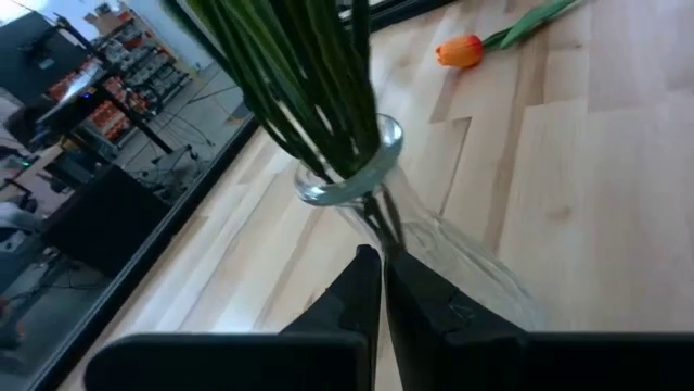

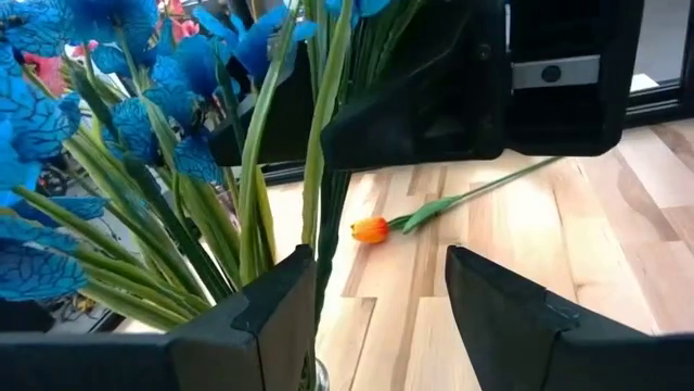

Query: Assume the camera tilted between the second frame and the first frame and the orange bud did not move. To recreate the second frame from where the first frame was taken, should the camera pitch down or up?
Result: up
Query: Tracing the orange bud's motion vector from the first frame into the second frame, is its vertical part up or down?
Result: down
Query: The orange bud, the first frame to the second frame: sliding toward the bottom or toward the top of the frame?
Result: toward the bottom
